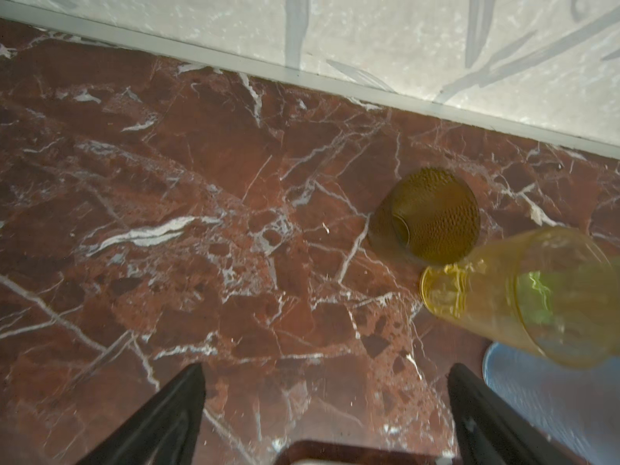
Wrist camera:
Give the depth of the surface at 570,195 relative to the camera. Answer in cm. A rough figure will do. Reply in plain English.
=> Seen from the camera, the surface at 570,195 lies at a depth of 33 cm.
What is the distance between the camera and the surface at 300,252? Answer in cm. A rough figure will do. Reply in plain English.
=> The surface at 300,252 is at a depth of 28 cm.
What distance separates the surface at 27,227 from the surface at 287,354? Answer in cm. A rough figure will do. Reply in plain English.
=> Measured in 3D, the distance from the surface at 27,227 to the surface at 287,354 is 27 cm.
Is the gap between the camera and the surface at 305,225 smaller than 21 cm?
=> no
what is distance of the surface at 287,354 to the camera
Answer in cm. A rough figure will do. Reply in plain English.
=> The surface at 287,354 appears at a camera distance of 27 cm.
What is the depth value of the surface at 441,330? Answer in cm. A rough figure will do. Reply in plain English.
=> Measured from the camera, the surface at 441,330 is 28 cm away.
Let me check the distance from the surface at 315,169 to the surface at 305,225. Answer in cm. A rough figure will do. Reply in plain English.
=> Measured point to point, the surface at 315,169 and the surface at 305,225 are 6 cm apart.
